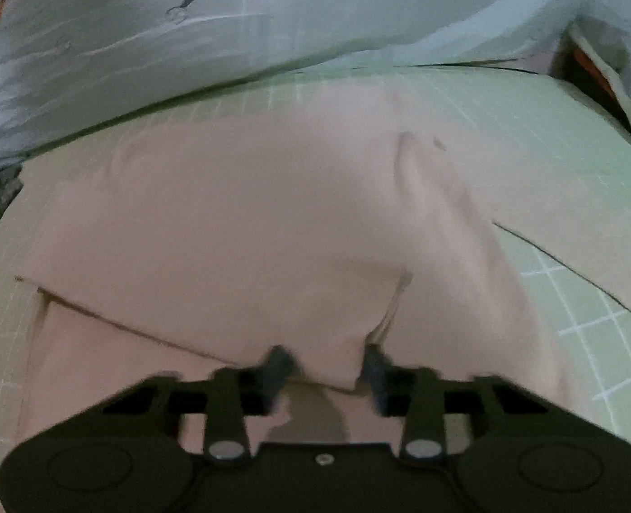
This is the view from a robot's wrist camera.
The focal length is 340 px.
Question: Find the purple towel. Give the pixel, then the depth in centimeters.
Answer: Not found.

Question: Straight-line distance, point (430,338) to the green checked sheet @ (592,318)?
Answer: 11.3 cm.

